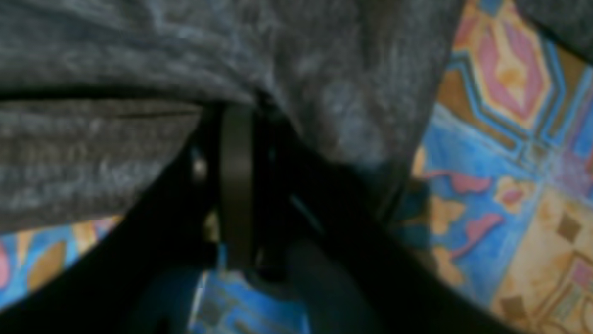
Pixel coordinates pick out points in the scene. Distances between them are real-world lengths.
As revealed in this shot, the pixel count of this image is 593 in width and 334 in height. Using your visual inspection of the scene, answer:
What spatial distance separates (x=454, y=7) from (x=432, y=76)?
0.02 metres

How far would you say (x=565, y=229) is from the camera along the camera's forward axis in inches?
5.46

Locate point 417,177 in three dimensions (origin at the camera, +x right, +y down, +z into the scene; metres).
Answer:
(0.038, 0.003, 0.130)

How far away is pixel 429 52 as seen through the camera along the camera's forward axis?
12.7 cm

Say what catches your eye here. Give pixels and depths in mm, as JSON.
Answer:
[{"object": "t-shirt", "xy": [6, 44], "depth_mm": 100}]

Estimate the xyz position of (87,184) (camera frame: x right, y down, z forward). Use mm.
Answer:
(-58, 5, 101)

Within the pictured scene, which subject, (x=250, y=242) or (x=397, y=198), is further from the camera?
(x=397, y=198)

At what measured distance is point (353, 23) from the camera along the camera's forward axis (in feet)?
0.41

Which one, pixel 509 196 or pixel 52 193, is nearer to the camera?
pixel 52 193

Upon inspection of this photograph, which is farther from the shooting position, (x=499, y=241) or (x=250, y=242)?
(x=499, y=241)

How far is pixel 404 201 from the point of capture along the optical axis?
12.9 centimetres

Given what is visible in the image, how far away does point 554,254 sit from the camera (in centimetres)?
13.7

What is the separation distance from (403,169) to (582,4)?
0.272ft

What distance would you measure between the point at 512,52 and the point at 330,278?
11.1 cm

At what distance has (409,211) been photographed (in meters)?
0.13

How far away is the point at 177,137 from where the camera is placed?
106 millimetres

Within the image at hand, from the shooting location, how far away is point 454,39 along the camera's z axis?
132mm

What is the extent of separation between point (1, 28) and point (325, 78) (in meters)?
0.10
